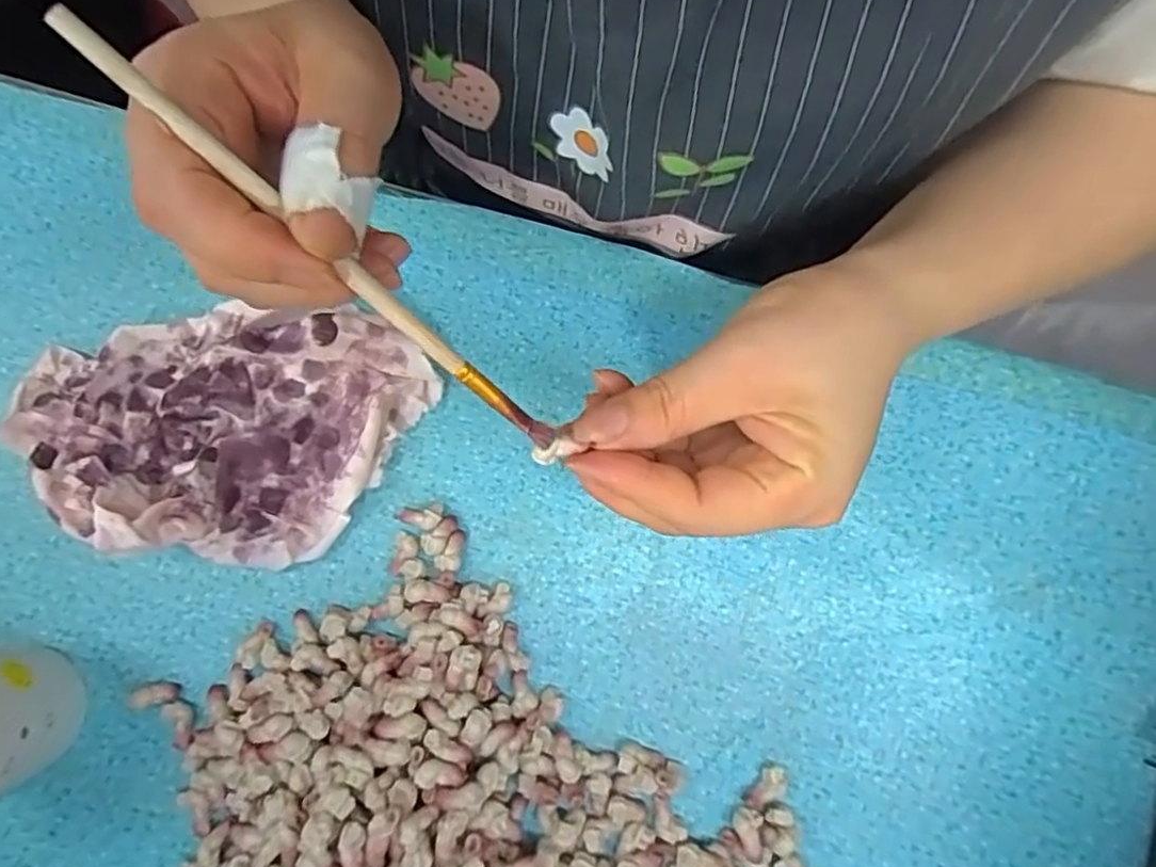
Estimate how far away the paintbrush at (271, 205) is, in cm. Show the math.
Opposite edges: (49, 9), (552, 447)
Real span across the view ≈ 17.7 cm
Span in the image = √((552 - 49)² + (447 - 9)²) = 667 px
Focal length ≈ 710 px
Distance = focal length · real span / span in the image = 710 · 17.7 / 667 = 18.8 cm
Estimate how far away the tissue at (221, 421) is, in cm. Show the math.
Opposite edges: (12, 391), (438, 402)
Real span across the view ≈ 18.6 cm
Span in the image = √((438 - 12)² + (402 - 391)²) = 426 px
Distance = focal length · real span / span in the image = 710 · 18.6 / 426 = 31.0 cm
